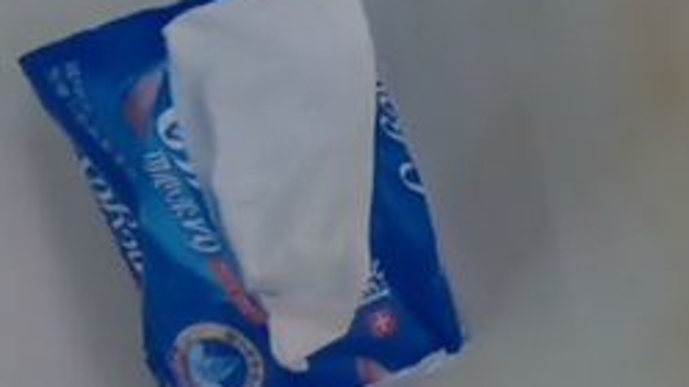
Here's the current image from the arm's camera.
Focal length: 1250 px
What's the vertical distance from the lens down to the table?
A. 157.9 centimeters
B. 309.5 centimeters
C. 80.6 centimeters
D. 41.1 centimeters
D
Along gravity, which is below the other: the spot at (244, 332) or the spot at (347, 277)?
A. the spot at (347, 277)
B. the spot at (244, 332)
B
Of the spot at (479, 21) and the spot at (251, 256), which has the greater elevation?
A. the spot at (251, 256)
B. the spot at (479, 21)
A
